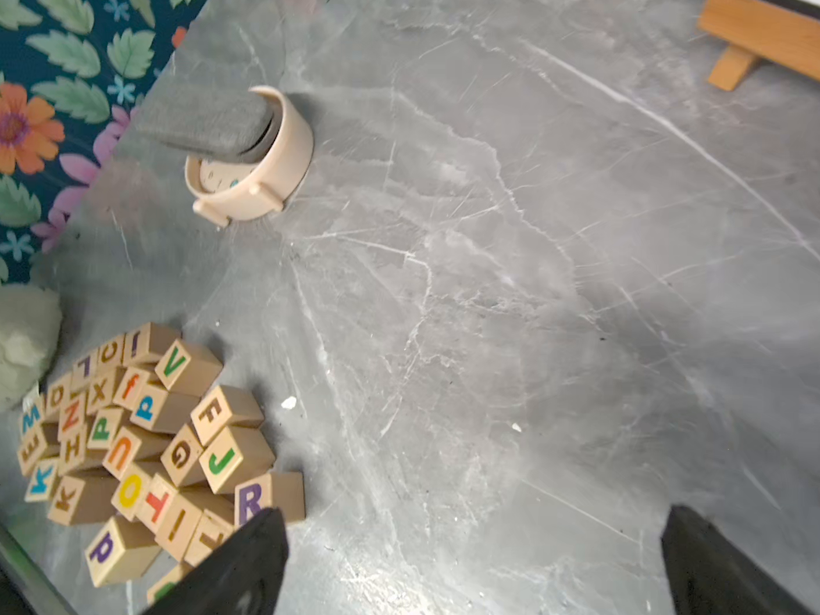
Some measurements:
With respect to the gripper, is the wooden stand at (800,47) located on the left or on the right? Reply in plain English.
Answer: Relative to the gripper, the wooden stand at (800,47) is on the right.
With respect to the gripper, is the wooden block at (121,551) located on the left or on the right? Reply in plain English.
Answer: Relative to the gripper, the wooden block at (121,551) is on the left.
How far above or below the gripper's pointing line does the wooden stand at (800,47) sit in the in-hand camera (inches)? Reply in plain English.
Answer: In the tool frame, the up-or-down offset from the tool line to the wooden stand at (800,47) is 4.3 inches up.
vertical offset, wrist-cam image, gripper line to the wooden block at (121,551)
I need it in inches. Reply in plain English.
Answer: Aligning the fingers with the wooden block at (121,551), as seen in the wrist camera, takes a vertical move of 6.8 inches down.
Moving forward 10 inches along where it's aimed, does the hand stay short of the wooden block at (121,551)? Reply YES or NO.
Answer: NO
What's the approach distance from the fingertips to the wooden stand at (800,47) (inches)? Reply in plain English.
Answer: Depth-wise, along the approach, the wooden stand at (800,47) lies in front of the fingers by 7.0 inches.
